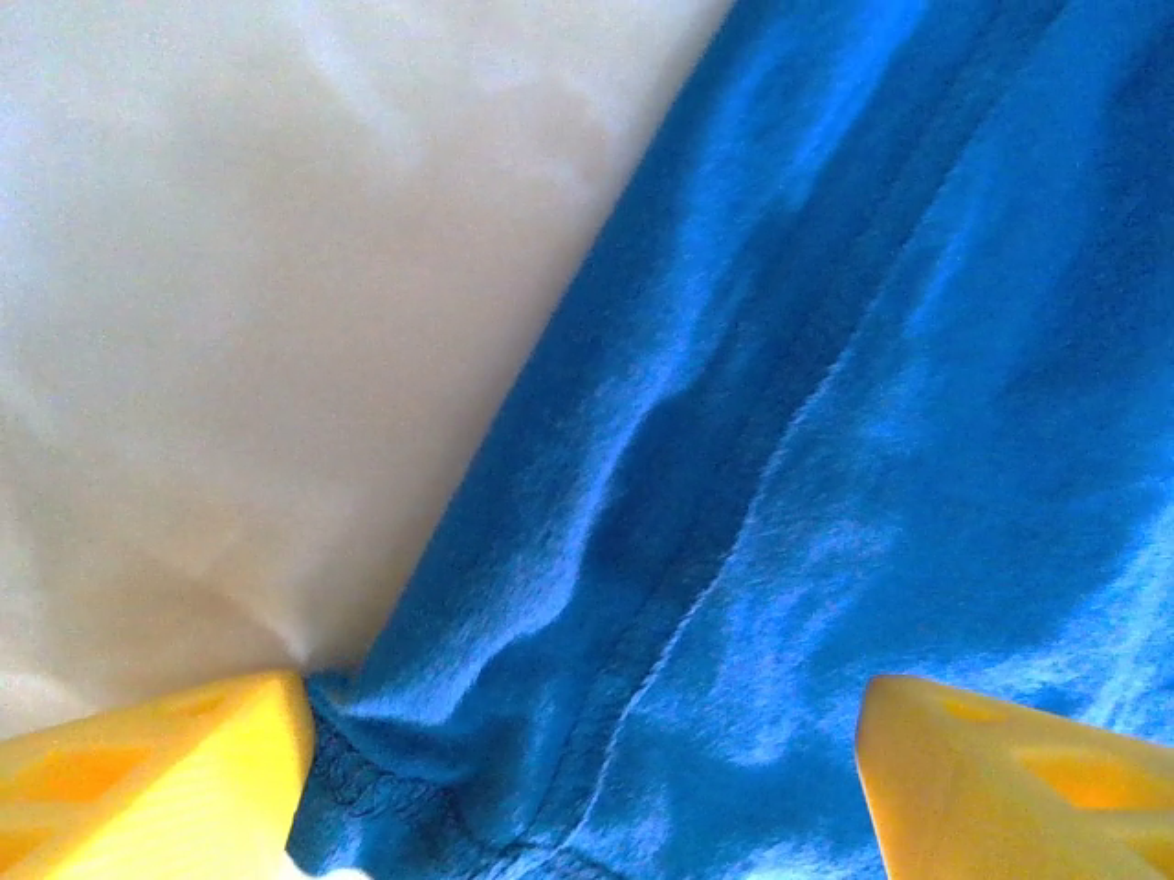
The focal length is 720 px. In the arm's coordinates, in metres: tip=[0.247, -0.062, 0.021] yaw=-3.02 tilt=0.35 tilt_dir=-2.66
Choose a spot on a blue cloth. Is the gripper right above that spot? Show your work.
Blue cloth: at (833, 429)
Spot straight below the gripper: (560, 670)
Error right in the picture ≈ 0.039 m
Error up in the picture ≈ 0.032 m
Picture right, in the arm's axes = (cos(yaw), sin(yaw)) = (cos(-3.02), sin(-3.02)) = (-0.993, -0.121)
Picture up, in the arm's axes = (-sin(yaw), cos(yaw)) = (0.121, -0.993)
Move = error right · picture right + error up · picture up = 0.039 · (-0.993, -0.121) + 0.032 · (0.121, -0.993) = (-0.035, -0.036) m
New position = tip + move = (0.247, -0.062) + (-0.035, -0.036) = (0.212, -0.098) m
Length of the move = √((-0.035)² + (-0.036)²) = 0.050 m
Lined up (within 0.02 m)? 0.050 ≥ 0.02, so no
